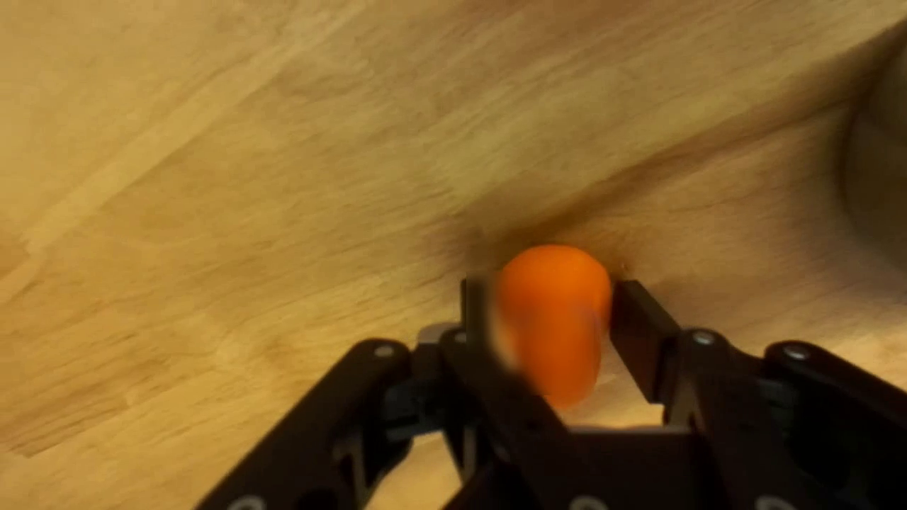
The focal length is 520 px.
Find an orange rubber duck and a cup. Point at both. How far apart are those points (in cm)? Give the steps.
Orange rubber duck: at (556, 319), depth ~ 14.6 cm
Cup: at (883, 177), depth ~ 13.7 cm
Offset in the image plane ~ 9.2 cm
Depth offset = 14.6 - 13.7 = 0.9 cm
Total distance = sqrt(offset in the image plane**2 + depth offset**2) = sqrt(9.2**2 + 0.9**2) = 9.2 cm
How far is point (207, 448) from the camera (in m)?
0.25
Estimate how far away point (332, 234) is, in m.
0.18
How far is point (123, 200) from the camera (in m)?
0.18
